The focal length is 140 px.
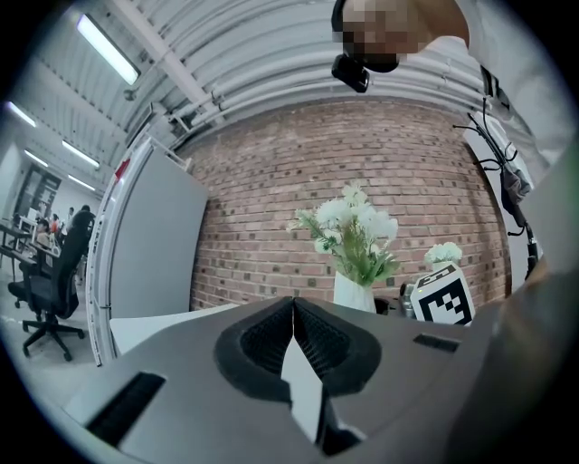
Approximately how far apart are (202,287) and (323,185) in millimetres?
1003

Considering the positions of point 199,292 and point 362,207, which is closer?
point 362,207

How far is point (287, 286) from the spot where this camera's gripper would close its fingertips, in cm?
58.0

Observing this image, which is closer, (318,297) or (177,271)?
(318,297)

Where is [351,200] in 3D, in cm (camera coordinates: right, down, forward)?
(11.0, -5.4, 23.0)

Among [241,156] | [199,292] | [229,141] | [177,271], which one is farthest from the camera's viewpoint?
[229,141]

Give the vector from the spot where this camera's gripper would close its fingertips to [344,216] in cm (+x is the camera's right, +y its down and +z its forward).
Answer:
(8.6, -7.9, 11.8)

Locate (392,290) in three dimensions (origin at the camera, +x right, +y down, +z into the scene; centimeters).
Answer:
(46.2, 27.1, 50.7)

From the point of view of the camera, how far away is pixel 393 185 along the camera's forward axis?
63.3cm

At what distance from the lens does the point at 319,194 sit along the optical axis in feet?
2.410

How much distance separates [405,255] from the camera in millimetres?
529

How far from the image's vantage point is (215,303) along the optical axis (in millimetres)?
722

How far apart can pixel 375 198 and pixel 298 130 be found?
784 mm

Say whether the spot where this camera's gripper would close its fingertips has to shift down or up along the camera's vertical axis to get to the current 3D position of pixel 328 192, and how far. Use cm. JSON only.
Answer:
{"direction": "up", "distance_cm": 26.4}

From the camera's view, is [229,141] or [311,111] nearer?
[311,111]

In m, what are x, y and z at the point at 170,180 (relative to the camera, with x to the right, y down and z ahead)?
(-0.683, -0.285, 0.606)

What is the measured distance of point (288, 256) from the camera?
68.6 centimetres

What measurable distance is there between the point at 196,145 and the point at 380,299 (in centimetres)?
222.0

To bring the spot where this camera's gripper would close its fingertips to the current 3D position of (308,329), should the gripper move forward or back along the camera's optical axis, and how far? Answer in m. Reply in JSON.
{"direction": "back", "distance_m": 0.028}

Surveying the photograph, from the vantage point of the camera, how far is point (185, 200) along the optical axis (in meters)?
0.721

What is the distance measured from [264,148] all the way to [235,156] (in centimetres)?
28.0

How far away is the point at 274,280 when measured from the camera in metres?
0.671

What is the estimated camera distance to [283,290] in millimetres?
645

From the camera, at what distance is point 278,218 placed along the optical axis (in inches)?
29.97

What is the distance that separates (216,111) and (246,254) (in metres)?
1.558

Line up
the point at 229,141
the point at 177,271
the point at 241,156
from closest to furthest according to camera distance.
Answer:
1. the point at 177,271
2. the point at 241,156
3. the point at 229,141

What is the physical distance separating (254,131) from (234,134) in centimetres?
26.7
